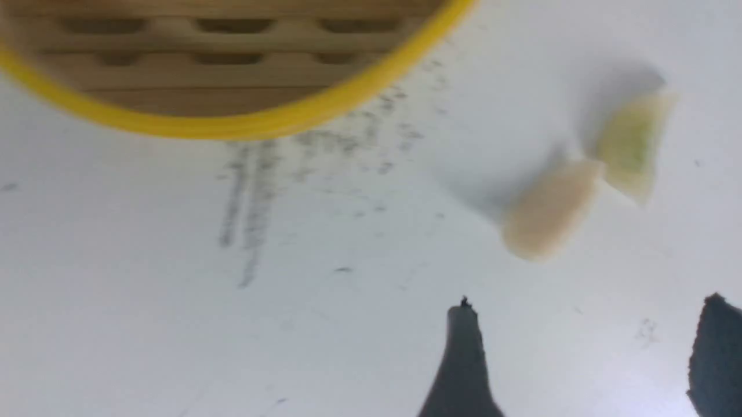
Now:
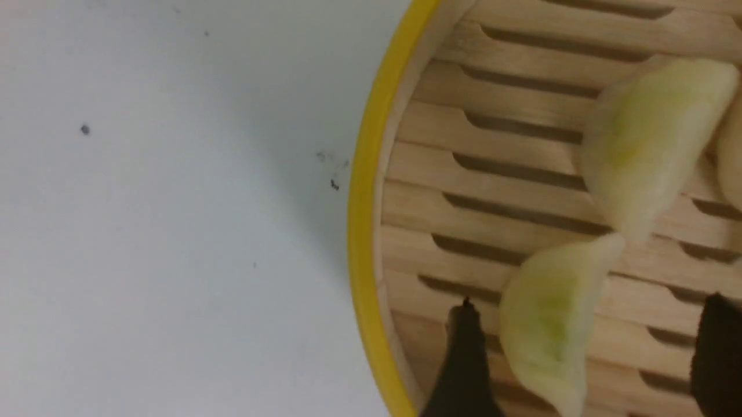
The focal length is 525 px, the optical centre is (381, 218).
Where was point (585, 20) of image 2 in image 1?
out of view
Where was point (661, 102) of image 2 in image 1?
out of view
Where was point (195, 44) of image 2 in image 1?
out of view
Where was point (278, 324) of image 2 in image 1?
out of view
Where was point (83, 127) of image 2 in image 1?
out of view
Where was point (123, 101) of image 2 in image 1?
out of view
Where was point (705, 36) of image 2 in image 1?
out of view
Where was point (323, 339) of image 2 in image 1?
out of view
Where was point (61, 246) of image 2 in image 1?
out of view
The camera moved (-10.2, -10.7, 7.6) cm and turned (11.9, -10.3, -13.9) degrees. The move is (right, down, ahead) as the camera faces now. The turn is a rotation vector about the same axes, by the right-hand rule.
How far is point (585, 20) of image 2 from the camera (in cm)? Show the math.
Match in image 1: out of view, so can't triangulate
Depth ≈ 15.8 cm
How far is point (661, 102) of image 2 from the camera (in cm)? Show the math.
Match in image 1: out of view, so can't triangulate
Depth ≈ 13.8 cm
